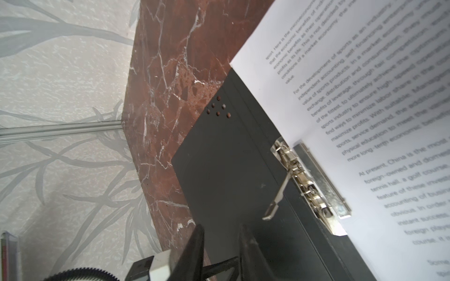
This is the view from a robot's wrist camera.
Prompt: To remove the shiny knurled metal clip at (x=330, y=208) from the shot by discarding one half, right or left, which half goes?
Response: right

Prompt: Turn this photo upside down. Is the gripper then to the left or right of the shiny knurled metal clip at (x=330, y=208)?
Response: right

